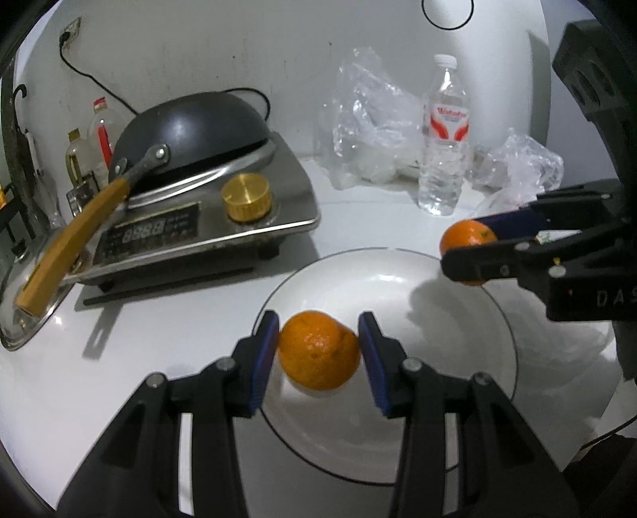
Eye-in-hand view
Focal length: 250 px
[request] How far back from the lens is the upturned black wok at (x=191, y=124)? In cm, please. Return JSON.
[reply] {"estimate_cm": 25.5}
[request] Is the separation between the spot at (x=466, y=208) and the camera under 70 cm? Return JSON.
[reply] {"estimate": true}
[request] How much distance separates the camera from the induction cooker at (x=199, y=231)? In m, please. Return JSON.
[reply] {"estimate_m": 0.183}
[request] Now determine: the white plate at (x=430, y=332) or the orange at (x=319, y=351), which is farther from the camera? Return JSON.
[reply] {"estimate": "white plate"}
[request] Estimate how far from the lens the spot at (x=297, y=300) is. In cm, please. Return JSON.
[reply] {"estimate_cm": 17.7}
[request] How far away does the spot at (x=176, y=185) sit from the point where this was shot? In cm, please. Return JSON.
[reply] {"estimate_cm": 22.2}
